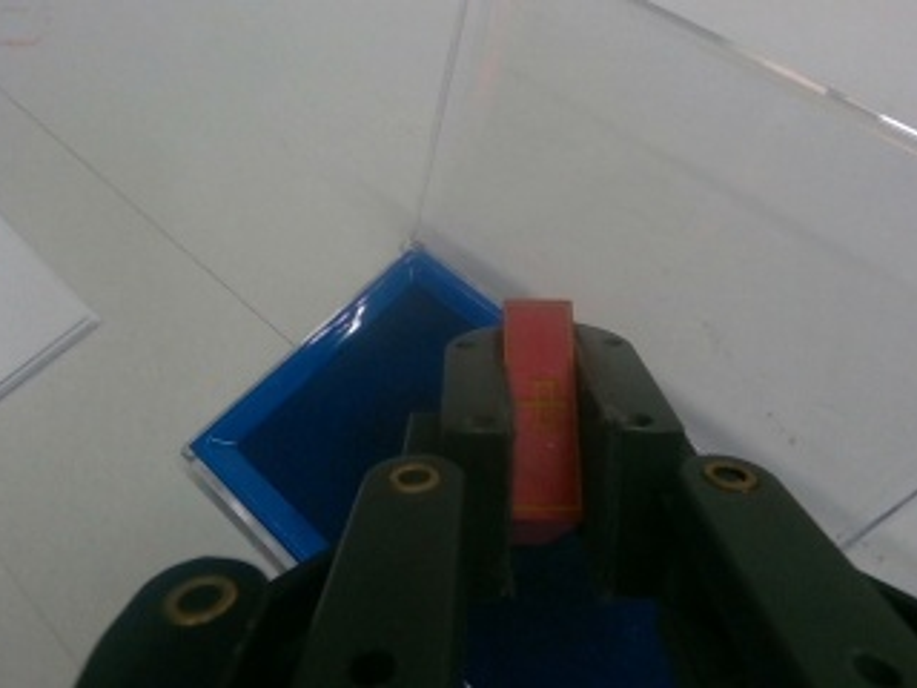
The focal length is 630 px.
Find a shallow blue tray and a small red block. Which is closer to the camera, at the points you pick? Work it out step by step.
Shallow blue tray: pixel (345, 411), depth ~ 16.0 cm
Small red block: pixel (540, 417), depth ~ 9.3 cm
Compare the depths: 9.3 < 16.0
Answer: small red block
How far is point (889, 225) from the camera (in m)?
0.204
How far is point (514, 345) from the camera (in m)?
0.100
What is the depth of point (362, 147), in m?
0.225
